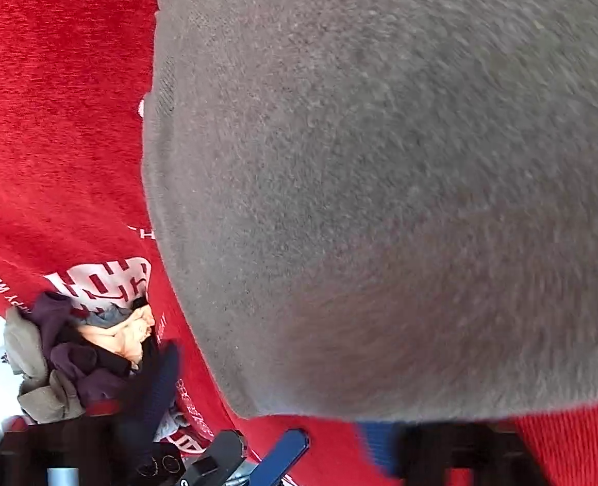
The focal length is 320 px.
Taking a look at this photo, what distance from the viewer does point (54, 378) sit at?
616 mm

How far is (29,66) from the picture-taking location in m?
0.172

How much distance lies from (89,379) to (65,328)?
0.540 feet

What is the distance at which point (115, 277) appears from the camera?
63.6 cm

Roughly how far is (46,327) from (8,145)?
2.106 ft

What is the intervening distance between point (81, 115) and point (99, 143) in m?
0.046

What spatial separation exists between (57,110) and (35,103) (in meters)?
0.026

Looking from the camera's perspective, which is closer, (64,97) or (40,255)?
(64,97)

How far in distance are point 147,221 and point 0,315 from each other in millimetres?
719

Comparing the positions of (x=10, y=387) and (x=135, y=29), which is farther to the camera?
(x=10, y=387)

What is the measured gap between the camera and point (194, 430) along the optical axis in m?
0.899

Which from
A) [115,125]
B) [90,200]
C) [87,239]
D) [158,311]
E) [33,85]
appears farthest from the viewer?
[158,311]

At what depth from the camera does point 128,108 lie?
0.266 metres

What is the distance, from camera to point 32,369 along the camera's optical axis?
63.2 cm

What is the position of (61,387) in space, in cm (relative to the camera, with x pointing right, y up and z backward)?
(-63.8, -39.0, -61.7)

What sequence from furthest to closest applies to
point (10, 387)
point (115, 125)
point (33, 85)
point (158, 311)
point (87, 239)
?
point (10, 387) > point (158, 311) > point (87, 239) > point (115, 125) > point (33, 85)

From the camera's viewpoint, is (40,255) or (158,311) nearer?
(40,255)

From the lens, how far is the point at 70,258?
513 millimetres

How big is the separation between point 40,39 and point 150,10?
100 millimetres

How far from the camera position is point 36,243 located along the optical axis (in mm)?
432

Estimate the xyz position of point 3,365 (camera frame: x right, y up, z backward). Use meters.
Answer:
(-2.610, -1.073, -1.736)

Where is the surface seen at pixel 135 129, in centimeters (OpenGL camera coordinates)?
(-17.1, 12.5, -29.3)

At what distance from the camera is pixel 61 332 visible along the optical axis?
68.1 cm
